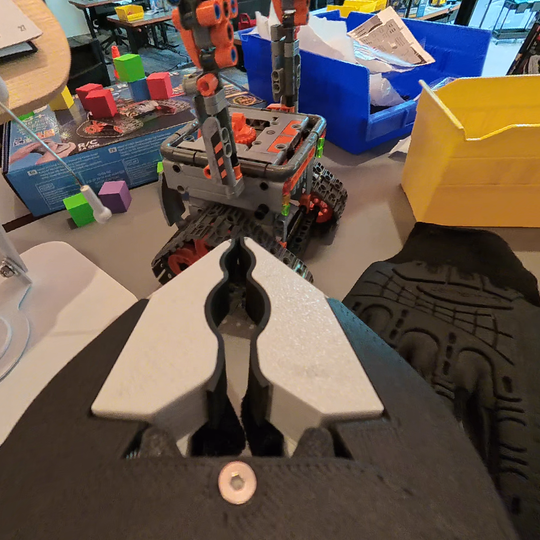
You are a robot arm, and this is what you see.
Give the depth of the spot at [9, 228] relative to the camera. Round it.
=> 13 in
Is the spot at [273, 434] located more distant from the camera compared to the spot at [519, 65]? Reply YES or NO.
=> NO
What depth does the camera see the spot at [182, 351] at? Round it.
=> 3 in
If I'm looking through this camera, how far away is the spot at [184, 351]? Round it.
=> 3 in
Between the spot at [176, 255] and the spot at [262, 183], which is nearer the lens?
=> the spot at [262, 183]
